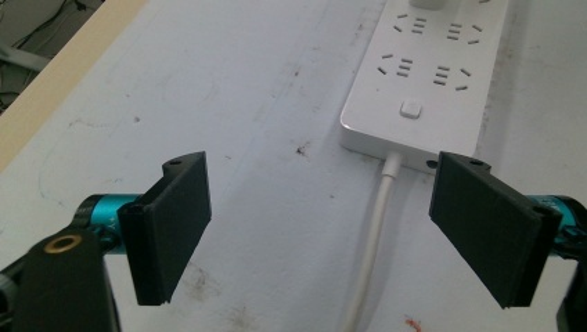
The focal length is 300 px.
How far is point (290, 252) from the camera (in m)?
0.20
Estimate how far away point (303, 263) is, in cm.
19.4
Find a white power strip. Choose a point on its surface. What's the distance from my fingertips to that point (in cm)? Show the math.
Where the fingertips would meet: pixel (320, 183), depth ≈ 11.2 cm
White power strip: pixel (414, 107), depth ≈ 19.5 cm
Forward = object depth - fingertip depth = 19.5 - 11.2 = 8.3 cm
Right of the fingertips ≈ 6.9 cm
Down from the fingertips ≈ -4.5 cm
Total distance = sqrt(forward^2 + right^2 + down^2) = sqrt(8.3^2 + 6.9^2 + (-4.5)^2) = 11.7 cm
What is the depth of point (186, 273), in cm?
20.3
